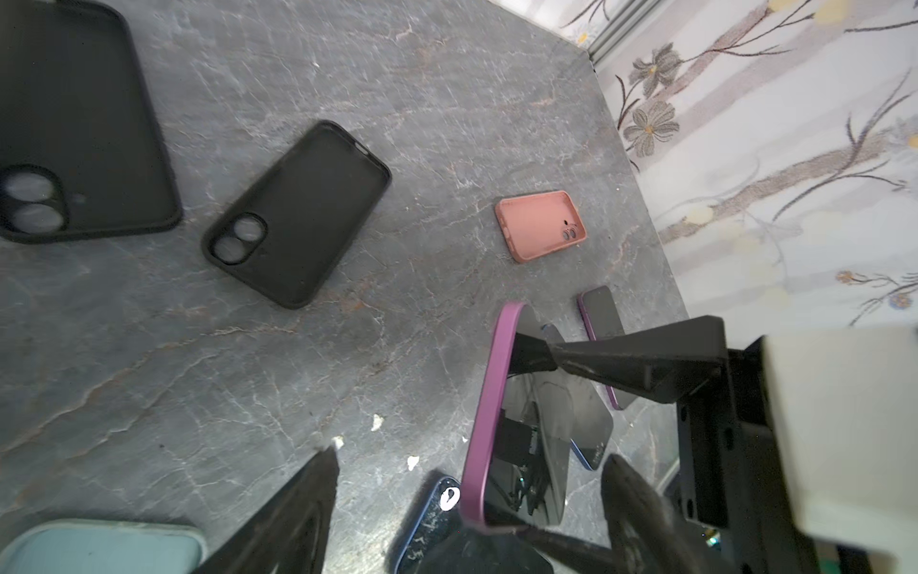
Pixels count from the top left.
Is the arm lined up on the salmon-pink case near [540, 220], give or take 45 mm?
No.
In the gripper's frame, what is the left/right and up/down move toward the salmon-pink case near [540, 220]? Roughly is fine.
98 mm to the right and 32 mm down.
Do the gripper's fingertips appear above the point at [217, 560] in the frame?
Yes.
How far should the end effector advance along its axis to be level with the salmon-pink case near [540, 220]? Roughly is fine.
349 mm.
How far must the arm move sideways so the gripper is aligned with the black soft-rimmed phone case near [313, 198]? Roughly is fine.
123 mm to the left.
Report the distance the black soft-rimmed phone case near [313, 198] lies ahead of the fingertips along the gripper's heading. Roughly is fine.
202 mm.
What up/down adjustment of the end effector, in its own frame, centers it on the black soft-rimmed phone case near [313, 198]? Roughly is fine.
29 mm up.
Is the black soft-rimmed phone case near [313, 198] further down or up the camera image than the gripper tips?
Up.
